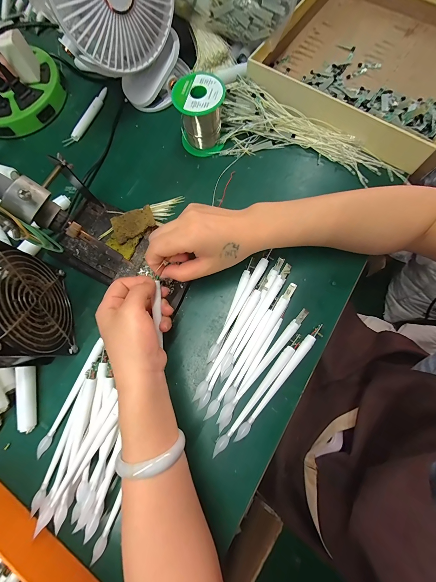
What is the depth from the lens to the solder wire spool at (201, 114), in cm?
34.4
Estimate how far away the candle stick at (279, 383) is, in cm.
27.9
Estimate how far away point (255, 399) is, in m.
0.27
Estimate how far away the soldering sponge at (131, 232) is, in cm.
33.1
